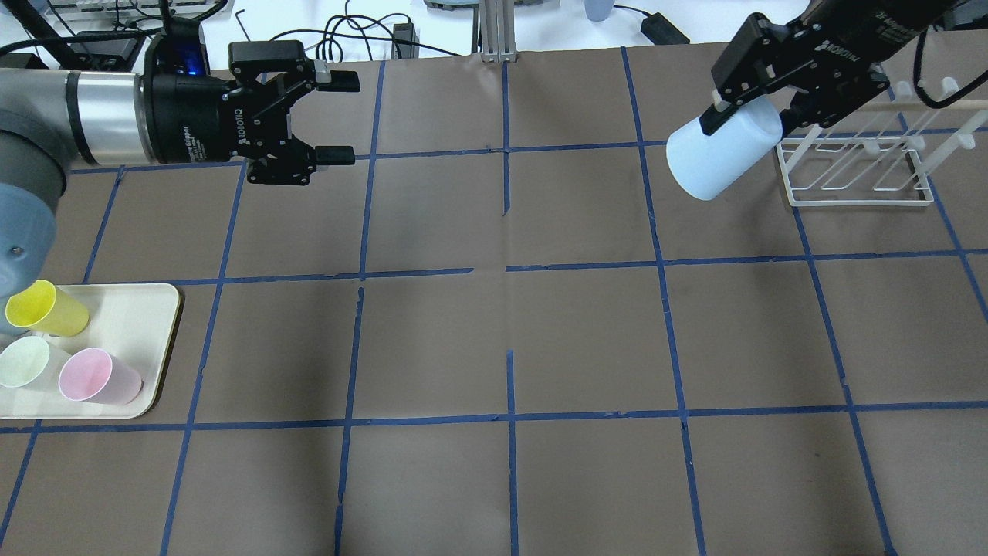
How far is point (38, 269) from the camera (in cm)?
36.8
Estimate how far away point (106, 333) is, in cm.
87.1
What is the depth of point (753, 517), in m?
0.716
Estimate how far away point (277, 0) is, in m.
1.296
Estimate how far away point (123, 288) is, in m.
0.903
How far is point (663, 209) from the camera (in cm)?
91.3
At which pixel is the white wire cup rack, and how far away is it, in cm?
(839, 172), 90.9 cm
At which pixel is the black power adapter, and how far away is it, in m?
(656, 27), 1.156 m
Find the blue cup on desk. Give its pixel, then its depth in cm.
(596, 10), 117.7 cm
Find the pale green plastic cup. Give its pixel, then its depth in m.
(23, 359), 0.812 m
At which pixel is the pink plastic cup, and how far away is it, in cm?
(89, 374), 80.6 cm
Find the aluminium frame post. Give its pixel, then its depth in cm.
(497, 17), 97.1 cm
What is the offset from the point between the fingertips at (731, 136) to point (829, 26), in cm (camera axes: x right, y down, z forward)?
1.6, -4.6, -12.2
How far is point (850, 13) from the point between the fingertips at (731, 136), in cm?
14.6
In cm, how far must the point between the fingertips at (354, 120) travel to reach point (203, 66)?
14.7
